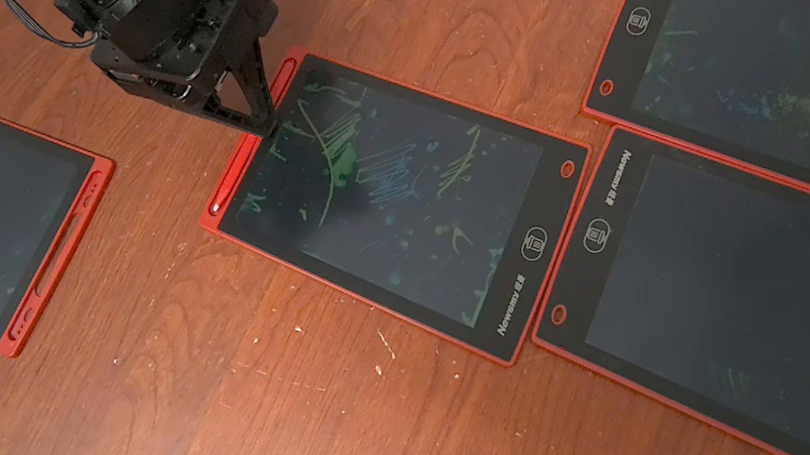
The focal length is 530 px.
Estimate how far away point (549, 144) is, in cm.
33.9
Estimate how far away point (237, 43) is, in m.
0.279
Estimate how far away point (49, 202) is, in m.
0.374
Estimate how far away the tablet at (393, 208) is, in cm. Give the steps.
Real span: about 13.8 cm
Opposite edges: (354, 295), (445, 98)
Apparent span = sqrt((445 - 354)^2 + (295 - 98)^2) = 217 px
Distance from the camera = focal length * real span / apparent span = 530 * 13.8 / 217 = 33.7 cm
